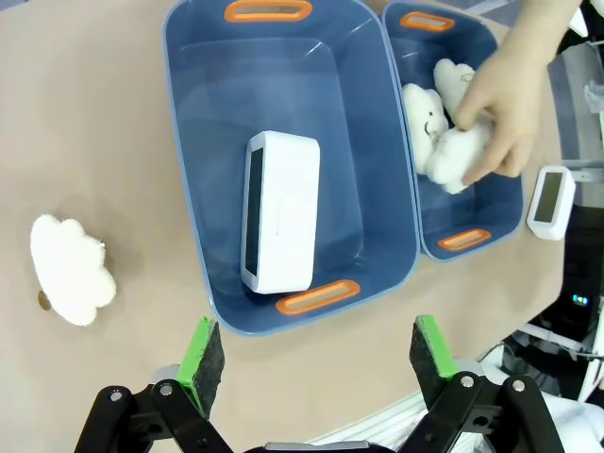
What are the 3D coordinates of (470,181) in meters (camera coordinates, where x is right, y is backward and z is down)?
(0.175, -0.321, -0.052)

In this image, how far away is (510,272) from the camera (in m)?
0.43

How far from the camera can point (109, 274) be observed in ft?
0.94

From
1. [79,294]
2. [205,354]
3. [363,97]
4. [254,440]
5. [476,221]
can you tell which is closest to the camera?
[205,354]

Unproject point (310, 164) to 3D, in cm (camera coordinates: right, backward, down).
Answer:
(0.8, -28.2, -5.6)

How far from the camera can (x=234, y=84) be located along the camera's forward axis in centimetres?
29.5

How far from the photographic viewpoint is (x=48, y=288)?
0.24 m

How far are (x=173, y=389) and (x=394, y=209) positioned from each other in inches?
10.47

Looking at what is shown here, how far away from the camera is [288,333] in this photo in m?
0.34

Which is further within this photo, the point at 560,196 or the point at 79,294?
the point at 560,196

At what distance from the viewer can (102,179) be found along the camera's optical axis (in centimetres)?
27.7

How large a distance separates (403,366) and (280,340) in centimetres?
16.7

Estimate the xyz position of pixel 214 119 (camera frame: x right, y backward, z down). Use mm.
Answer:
(-79, -294, -102)

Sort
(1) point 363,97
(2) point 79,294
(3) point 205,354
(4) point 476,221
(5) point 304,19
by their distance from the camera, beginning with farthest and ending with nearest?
(4) point 476,221 > (1) point 363,97 > (5) point 304,19 > (2) point 79,294 > (3) point 205,354

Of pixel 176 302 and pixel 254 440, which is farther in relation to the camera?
pixel 254 440

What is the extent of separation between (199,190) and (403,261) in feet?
0.65

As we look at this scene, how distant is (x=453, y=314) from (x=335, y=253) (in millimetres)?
192

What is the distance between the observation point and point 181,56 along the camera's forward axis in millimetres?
277

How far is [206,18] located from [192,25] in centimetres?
1.4

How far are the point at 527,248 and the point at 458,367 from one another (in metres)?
0.45

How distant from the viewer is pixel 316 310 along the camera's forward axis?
271 mm

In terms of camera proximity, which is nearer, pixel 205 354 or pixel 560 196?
pixel 205 354

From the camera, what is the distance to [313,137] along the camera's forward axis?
32.7 cm
